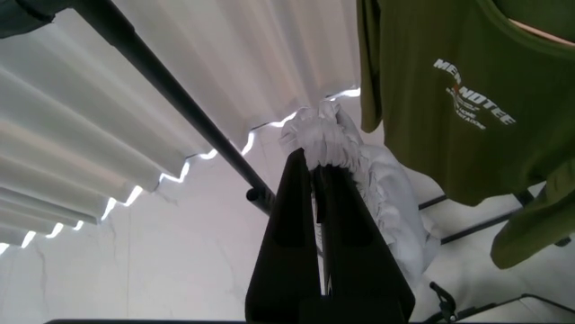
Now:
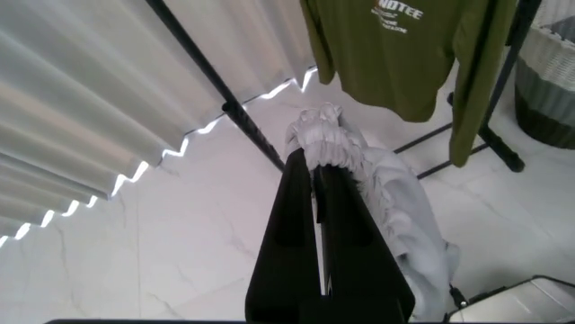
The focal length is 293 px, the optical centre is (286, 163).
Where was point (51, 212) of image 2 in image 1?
[33, 233]
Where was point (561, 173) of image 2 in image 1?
out of view
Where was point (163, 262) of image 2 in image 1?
[155, 305]
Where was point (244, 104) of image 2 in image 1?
[252, 131]
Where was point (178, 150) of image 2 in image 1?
[177, 176]
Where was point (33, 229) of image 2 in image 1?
[12, 251]
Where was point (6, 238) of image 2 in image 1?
out of view
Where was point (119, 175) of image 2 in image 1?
[111, 199]
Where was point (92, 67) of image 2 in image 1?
[85, 92]
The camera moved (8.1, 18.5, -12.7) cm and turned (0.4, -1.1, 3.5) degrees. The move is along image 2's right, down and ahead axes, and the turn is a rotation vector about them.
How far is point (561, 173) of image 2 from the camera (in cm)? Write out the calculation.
Same point in image 1: out of view, so can't triangulate
Depth ≈ 99.7 cm
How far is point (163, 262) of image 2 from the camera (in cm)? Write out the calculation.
Same point in image 1: (155, 305)
Lens distortion: small
With the camera's turn undone = (155, 305) rotated by (-0.4, 1.1, -3.5) degrees = (170, 314)
Disparity in y = 314 − 262 = 52 px
Pixels from centre = 314 − 163 = 151 px
Depth = (focal length × move down − pixels from centre × move ahead) ÷ disparity = (293 × 18.5 − 151 × (-12.7)) ÷ 52 = (5420.5 − (-1917.7)) ÷ 52 = 7338.2 ÷ 52 = 141.1 cm
